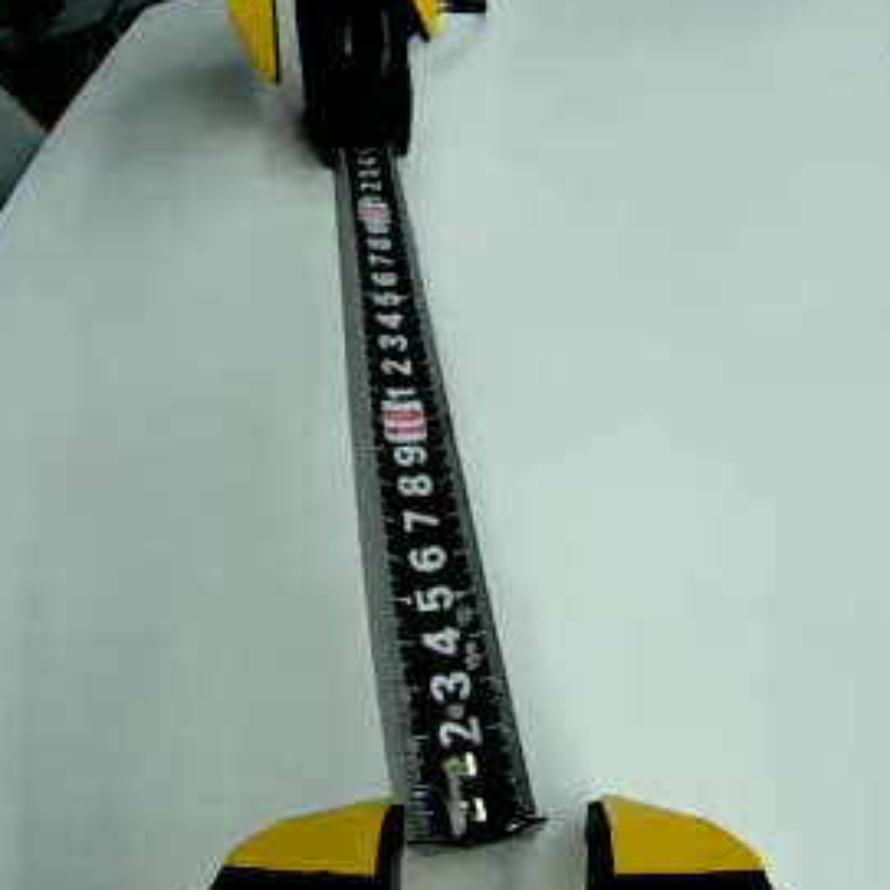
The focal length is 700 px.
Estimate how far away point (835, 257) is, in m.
0.229
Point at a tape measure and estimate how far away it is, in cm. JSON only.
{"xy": [454, 737], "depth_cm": 13.0}
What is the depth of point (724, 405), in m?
0.190
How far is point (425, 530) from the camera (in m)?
0.160
